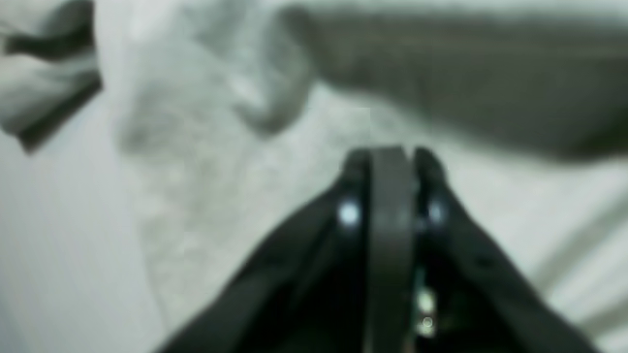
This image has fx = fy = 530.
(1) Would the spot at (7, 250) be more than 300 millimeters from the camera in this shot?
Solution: Nope.
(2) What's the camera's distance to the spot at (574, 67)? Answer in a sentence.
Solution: The range from the camera to the spot at (574, 67) is 127 millimeters.
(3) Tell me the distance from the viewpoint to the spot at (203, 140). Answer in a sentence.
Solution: The distance between the lens and the spot at (203, 140) is 175 millimeters.
